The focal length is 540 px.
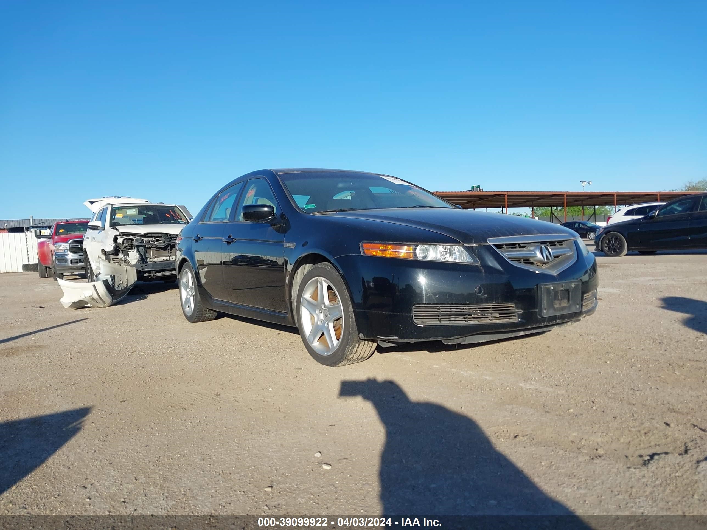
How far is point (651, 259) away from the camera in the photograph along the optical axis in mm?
12172

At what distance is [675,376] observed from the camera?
3.50 metres

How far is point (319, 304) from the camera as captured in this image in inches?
157

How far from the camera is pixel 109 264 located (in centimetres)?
863

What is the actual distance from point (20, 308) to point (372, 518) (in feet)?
27.7

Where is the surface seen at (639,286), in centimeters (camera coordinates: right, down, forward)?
(397, 30, 752)

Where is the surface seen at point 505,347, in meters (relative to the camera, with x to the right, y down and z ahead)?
(1.25, 0.67, 4.45)

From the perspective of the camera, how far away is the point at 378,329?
3496 mm

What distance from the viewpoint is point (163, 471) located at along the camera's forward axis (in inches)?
98.5

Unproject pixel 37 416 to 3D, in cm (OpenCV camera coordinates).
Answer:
(-191, 92, 328)

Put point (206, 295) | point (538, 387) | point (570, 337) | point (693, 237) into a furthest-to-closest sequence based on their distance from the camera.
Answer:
point (693, 237) > point (206, 295) > point (570, 337) > point (538, 387)

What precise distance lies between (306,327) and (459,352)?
49.2 inches

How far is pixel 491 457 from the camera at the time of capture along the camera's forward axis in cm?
248

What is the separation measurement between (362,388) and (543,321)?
1250 millimetres

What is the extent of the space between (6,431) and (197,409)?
3.40 feet

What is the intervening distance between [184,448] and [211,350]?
2.16m

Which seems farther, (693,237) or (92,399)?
(693,237)

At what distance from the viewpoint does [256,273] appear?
15.6 ft

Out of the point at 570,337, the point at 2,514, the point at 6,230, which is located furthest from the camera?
the point at 6,230

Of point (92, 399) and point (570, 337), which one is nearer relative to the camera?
point (92, 399)

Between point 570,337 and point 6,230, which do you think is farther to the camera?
point 6,230

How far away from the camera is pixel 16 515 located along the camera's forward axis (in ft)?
7.02

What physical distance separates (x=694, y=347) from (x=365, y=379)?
102 inches
